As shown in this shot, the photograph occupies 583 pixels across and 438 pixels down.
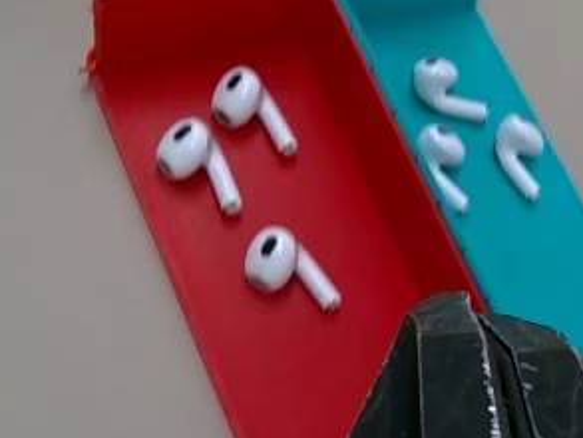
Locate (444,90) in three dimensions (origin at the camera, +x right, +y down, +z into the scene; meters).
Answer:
(0.055, -0.046, 0.280)

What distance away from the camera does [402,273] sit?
248 millimetres

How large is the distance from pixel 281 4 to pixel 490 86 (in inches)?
3.26

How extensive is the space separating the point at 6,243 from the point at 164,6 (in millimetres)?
83

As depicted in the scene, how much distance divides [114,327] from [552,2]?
21.7 centimetres

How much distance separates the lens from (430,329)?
7.6 cm

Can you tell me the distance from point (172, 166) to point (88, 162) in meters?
0.026

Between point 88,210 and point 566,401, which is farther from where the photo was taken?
point 88,210

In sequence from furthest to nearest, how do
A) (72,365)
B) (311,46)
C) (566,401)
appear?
(311,46), (72,365), (566,401)

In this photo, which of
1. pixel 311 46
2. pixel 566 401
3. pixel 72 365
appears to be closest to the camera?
pixel 566 401

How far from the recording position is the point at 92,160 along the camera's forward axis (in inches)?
9.88

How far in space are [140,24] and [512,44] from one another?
142mm

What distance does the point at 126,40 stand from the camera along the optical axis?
0.255 meters

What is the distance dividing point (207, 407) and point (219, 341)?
0.75 inches

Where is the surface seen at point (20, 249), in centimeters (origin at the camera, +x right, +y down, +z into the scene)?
(-7.4, 0.9, 23.5)

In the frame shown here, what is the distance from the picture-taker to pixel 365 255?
249 millimetres

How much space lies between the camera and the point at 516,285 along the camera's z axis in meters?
0.253

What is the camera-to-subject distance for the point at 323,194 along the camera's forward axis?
257mm

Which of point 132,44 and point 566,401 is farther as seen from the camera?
point 132,44

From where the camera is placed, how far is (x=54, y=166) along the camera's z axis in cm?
24.8

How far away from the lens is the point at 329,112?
0.269m

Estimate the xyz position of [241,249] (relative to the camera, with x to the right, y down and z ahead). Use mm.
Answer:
(-14, 9, 243)

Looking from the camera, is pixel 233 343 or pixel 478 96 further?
pixel 478 96
